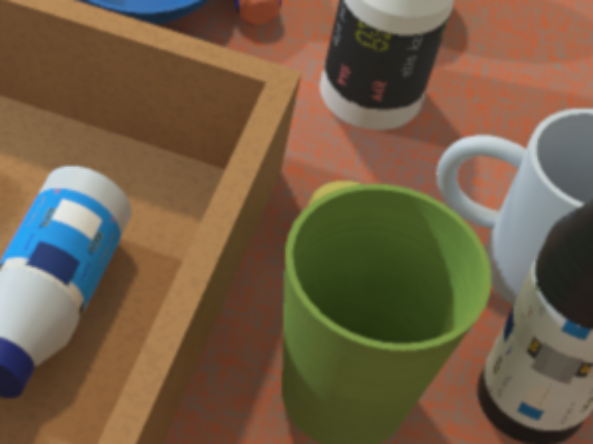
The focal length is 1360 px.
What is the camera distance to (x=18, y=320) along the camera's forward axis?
23.57 inches

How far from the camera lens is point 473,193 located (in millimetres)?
743

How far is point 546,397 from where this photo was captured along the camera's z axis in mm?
617

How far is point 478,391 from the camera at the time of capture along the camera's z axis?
25.98 inches

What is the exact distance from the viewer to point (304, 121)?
758 millimetres
